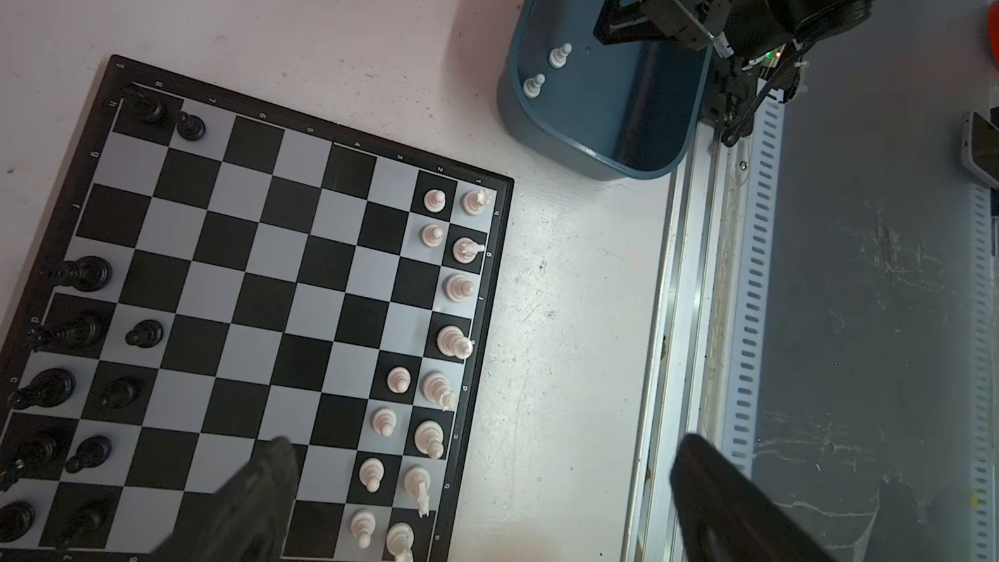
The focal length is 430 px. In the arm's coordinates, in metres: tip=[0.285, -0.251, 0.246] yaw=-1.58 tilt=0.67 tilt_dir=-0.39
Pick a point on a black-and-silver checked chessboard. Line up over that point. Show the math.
Black-and-silver checked chessboard: pixel (257, 228)
Where the gripper would land: (390, 347)
Error right in the picture: about -0.090 m
Error up in the picture: about 0.077 m
Picture right, in the arm's axes = (cos(yaw), sin(yaw)) = (cos(-1.58), sin(-1.58)) = (-0.009, -1.000)
Picture up, in the arm's axes = (-sin(yaw), cos(yaw)) = (1.000, -0.009)
Move = error right * picture right + error up * picture up = -0.090 * (-0.009, -1.000) + 0.077 * (1.000, -0.009) = (0.078, 0.089) m
Target = tip + move = (0.285, -0.251) + (0.078, 0.089) = (0.363, -0.162) m
Length of the move = sqrt(0.078^2 + 0.089^2) = 0.118 m
Already lined up (within 0.02 m)? 0.118 >= 0.02, so no
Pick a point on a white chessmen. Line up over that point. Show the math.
White chessmen: pixel (400, 539)
Where the gripper would land: (390, 347)
Error right in the picture: about 0.008 m
Error up in the picture: about -0.116 m
Picture right, in the arm's axes = (cos(yaw), sin(yaw)) = (cos(-1.58), sin(-1.58)) = (-0.009, -1.000)
Picture up, in the arm's axes = (-sin(yaw), cos(yaw)) = (1.000, -0.009)
Move = error right * picture right + error up * picture up = 0.008 * (-0.009, -1.000) + (-0.116) * (1.000, -0.009) = (-0.116, -0.007) m
Target = tip + move = (0.285, -0.251) + (-0.116, -0.007) = (0.169, -0.258) m
Length of the move = sqrt((-0.116)^2 + (-0.007)^2) = 0.116 m
Already lined up (within 0.02 m)? 0.116 >= 0.02, so no
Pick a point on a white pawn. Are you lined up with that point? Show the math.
White pawn: pixel (362, 521)
Where the gripper would land: (390, 347)
Error right in the picture: about -0.016 m
Error up in the picture: about -0.102 m
Picture right, in the arm's axes = (cos(yaw), sin(yaw)) = (cos(-1.58), sin(-1.58)) = (-0.009, -1.000)
Picture up, in the arm's axes = (-sin(yaw), cos(yaw)) = (1.000, -0.009)
Move = error right * picture right + error up * picture up = -0.016 * (-0.009, -1.000) + (-0.102) * (1.000, -0.009) = (-0.102, 0.017) m
Target = tip + move = (0.285, -0.251) + (-0.102, 0.017) = (0.183, -0.234) m
Length of the move = sqrt((-0.102)^2 + 0.017^2) = 0.103 m
Lined up (within 0.02 m)? 0.103 >= 0.02, so no
